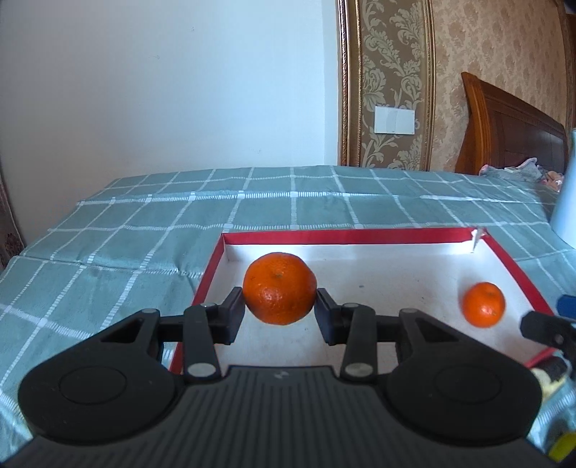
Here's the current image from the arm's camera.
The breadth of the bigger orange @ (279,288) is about 4 centimetres.
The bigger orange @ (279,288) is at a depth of 13 centimetres.
